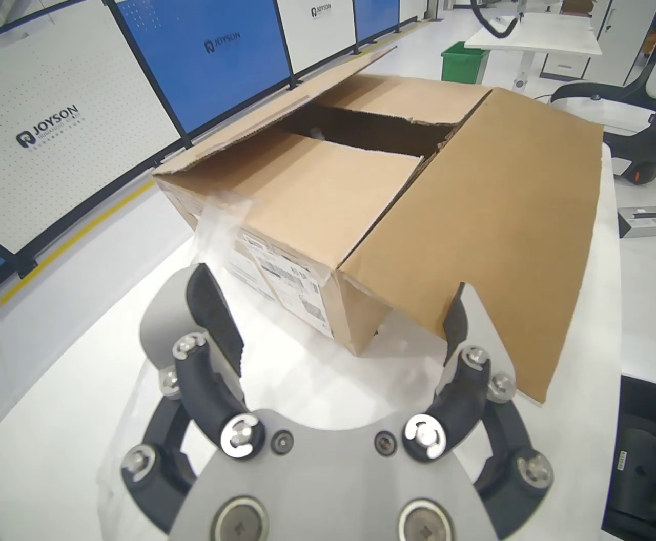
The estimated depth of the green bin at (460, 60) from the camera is 142 cm.
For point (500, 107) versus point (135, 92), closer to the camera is point (500, 107).
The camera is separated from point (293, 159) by 21 cm.
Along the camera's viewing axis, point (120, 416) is 26 cm out.
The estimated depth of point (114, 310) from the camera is 35 cm.
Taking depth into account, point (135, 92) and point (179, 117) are 34 cm apart.
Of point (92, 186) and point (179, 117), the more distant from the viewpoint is point (179, 117).
